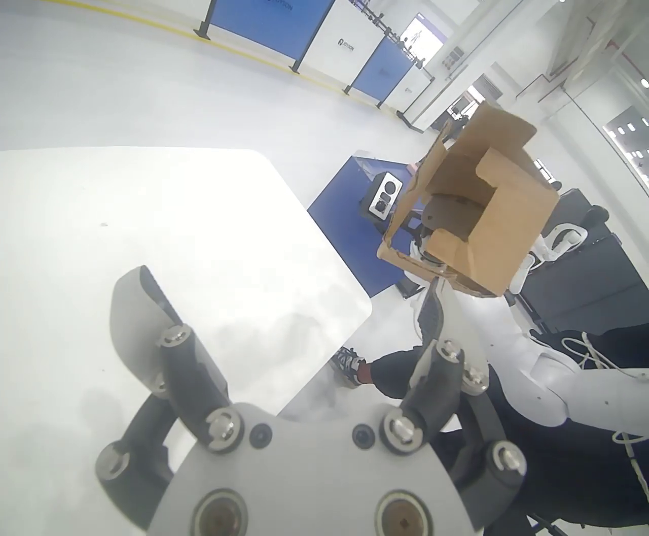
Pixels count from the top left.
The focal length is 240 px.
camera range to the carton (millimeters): 152
